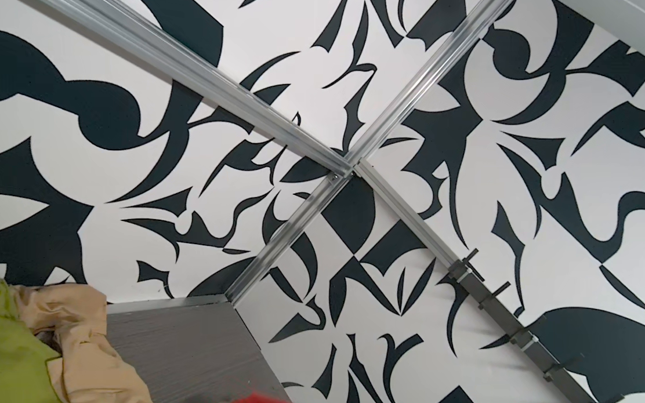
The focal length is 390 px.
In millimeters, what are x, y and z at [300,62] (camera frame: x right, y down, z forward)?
(-34, -198, 602)

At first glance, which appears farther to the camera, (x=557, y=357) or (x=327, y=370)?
(x=327, y=370)

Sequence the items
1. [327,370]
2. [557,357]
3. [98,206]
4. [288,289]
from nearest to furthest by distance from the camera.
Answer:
[98,206] → [557,357] → [327,370] → [288,289]

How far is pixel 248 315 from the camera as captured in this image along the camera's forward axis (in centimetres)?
98.0

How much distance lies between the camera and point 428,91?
2.897ft

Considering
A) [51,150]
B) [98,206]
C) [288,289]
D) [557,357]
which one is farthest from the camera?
[288,289]

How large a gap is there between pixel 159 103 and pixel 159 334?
0.405 meters

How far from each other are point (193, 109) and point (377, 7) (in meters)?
0.326

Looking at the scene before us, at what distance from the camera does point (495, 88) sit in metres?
0.829

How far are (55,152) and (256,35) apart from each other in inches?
10.88

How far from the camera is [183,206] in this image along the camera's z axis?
653 mm

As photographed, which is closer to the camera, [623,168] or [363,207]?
[623,168]

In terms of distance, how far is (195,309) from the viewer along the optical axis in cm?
81.9

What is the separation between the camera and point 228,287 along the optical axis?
0.968 m

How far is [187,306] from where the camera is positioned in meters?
0.802

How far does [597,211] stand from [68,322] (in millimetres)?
881

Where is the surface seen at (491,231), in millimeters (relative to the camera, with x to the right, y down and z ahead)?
(336, 58, 789)

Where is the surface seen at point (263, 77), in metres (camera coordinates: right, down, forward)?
(-0.087, -0.167, 0.570)

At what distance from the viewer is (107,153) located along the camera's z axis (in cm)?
48.4

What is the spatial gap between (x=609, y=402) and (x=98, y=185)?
87.9 centimetres

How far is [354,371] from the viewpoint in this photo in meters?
0.855

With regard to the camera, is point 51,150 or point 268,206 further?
point 268,206

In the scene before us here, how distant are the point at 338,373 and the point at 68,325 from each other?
56.7 centimetres
